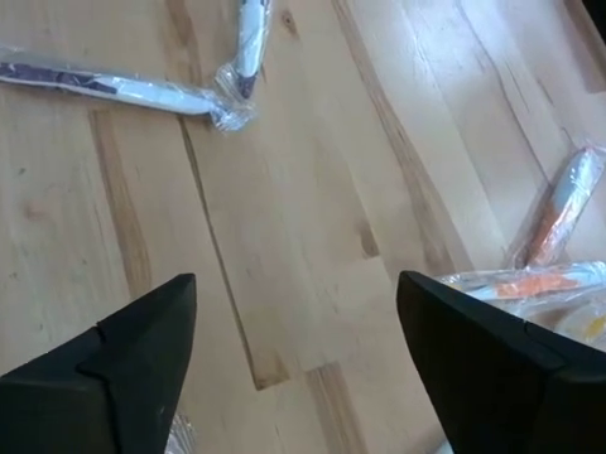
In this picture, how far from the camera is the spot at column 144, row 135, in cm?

20 cm

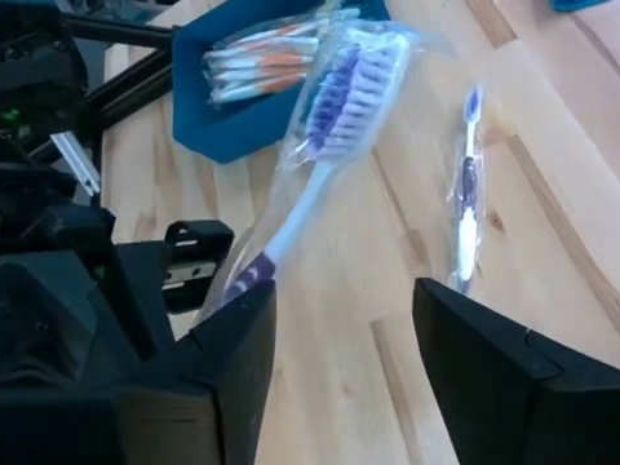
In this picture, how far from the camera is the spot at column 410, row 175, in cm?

39 cm

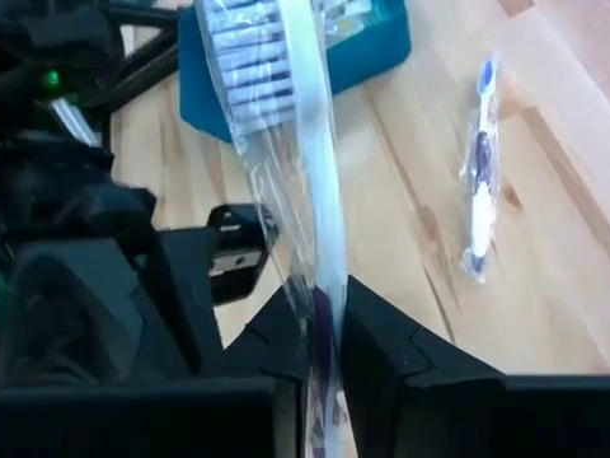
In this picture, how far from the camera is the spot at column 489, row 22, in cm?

39 cm

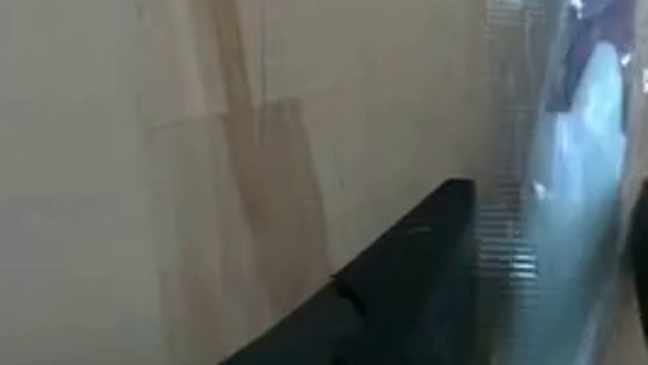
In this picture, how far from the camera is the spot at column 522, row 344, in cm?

9 cm

